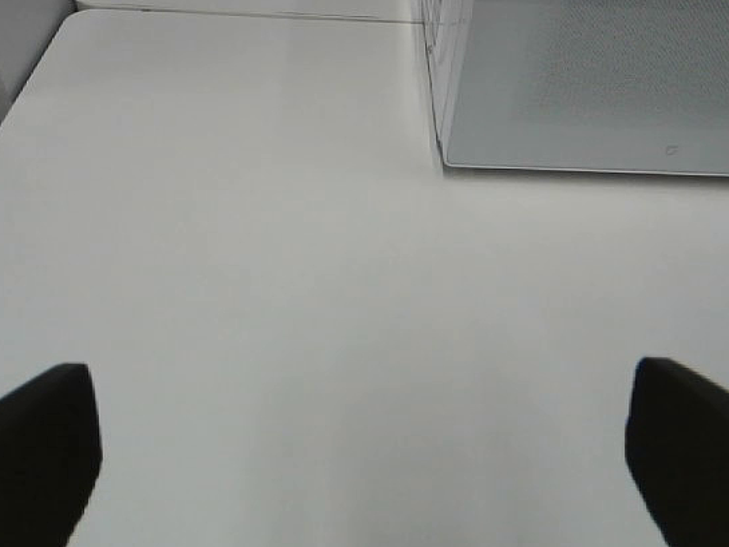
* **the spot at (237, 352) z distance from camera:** 386 mm
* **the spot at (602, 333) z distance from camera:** 398 mm
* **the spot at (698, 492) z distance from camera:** 103 mm
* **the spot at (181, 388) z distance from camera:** 371 mm
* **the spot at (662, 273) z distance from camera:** 426 mm
